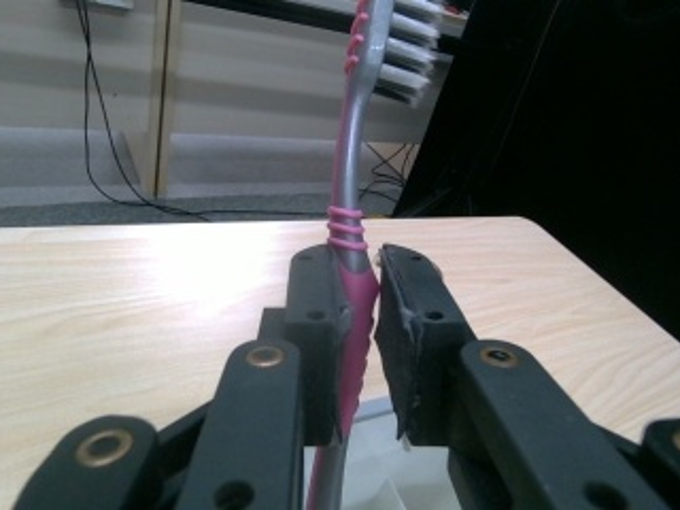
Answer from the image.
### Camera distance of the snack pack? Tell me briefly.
I don't see any snack pack in this image.

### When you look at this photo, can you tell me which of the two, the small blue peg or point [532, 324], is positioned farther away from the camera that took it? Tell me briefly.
I don't see the small blue peg anywhere in the frame.

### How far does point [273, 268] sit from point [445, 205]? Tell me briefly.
About 1298 millimetres, straight-line.

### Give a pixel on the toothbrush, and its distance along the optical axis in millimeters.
[351, 224], 96 millimetres

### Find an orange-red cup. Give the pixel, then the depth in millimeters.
I can't answer that: there isn't an orange-red cup in the photo.

